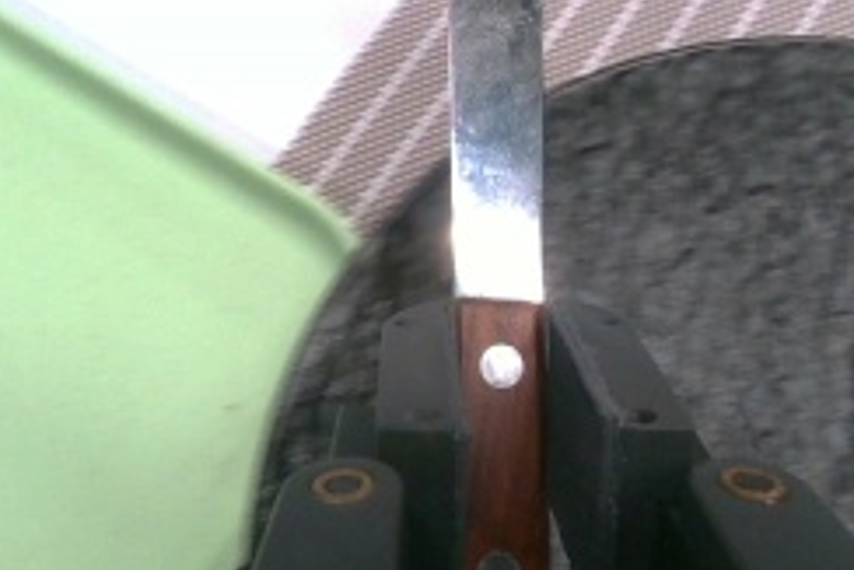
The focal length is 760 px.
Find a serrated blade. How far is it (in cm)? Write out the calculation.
Position in the image: (488, 1)
Endpoints: (453, 101), (540, 101)
Apparent size = 540 - 453 = 87 px
Physical size ≈ 1.1 cm
Depth = focal length · physical size / apparent size = 760 · 1.1 / 87 = 9.6 cm
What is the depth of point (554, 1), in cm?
19.2
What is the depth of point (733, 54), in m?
0.157
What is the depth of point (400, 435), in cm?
7.5
